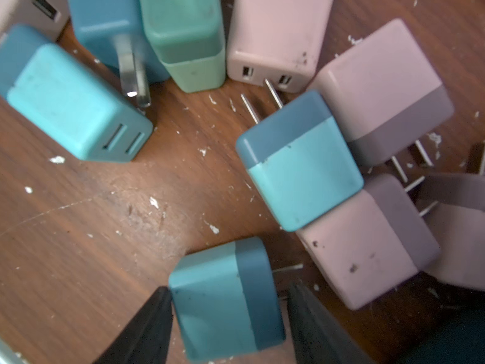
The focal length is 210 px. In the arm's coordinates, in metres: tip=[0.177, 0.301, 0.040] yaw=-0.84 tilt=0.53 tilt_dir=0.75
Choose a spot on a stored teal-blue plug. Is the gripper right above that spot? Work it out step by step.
Stored teal-blue plug: pixel (46, 85)
Spot straight below the gripper: (225, 298)
Offset right in the picture ≈ -0.070 m
Offset up in the picture ≈ 0.083 m
Picture right, in the arm's axes = (cos(yaw), sin(yaw)) = (cos(-0.84), sin(-0.84)) = (0.667, -0.745)
Picture up, in the arm's axes = (-sin(yaw), cos(yaw)) = (0.745, 0.667)
Move = offset right · picture right + offset up · picture up = -0.070 · (0.667, -0.745) + 0.083 · (0.745, 0.667) = (0.015, 0.108) m
Target = tip + move = (0.177, 0.301) + (0.015, 0.108) = (0.192, 0.409) m
Length of the move = √(0.015² + 0.108²) = 0.109 m
Lined up (within 0.02 m)? 0.109 ≥ 0.02, so no
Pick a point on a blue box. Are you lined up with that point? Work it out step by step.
Blue box: pixel (221, 281)
Spot straight below the gripper: (225, 298)
Offset right in the picture ≈ -0.002 m
Offset up in the picture ≈ 0.010 m
Picture right, in the arm's axes = (cos(yaw), sin(yaw)) = (cos(-0.84), sin(-0.84)) = (0.667, -0.745)
Picture up, in the arm's axes = (-sin(yaw), cos(yaw)) = (0.745, 0.667)
Move = offset right · picture right + offset up · picture up = -0.002 · (0.667, -0.745) + 0.010 · (0.745, 0.667) = (0.006, 0.008) m
Target = tip + move = (0.177, 0.301) + (0.006, 0.008) = (0.183, 0.309) m
Length of the move = √(0.006² + 0.008²) = 0.010 m
Lined up (within 0.02 m)? 0.010 < 0.02, so yes
